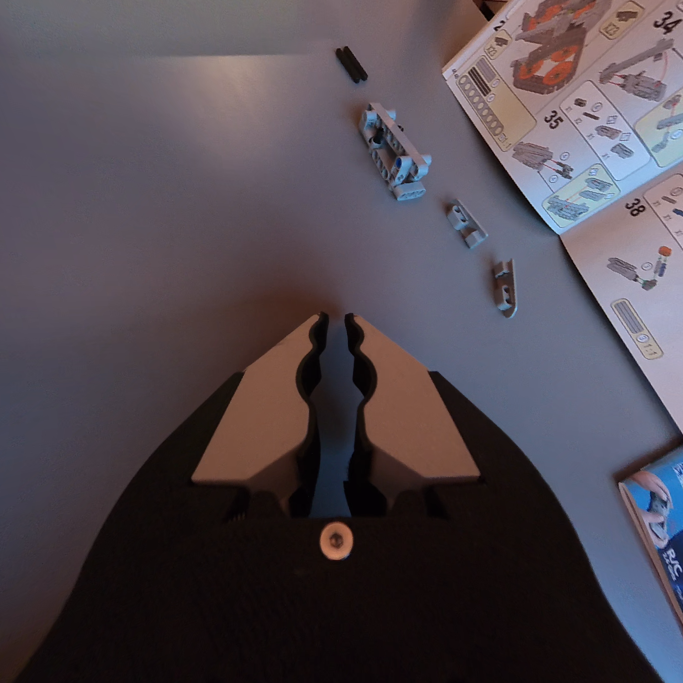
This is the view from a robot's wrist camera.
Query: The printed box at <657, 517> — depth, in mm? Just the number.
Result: 172
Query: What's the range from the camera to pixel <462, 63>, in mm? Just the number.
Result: 248
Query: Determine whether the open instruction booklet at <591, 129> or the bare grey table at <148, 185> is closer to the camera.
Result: bare grey table
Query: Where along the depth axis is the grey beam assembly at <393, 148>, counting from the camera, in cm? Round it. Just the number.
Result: 19
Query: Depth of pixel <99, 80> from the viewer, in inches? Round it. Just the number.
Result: 6
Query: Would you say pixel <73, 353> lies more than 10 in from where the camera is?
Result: nope
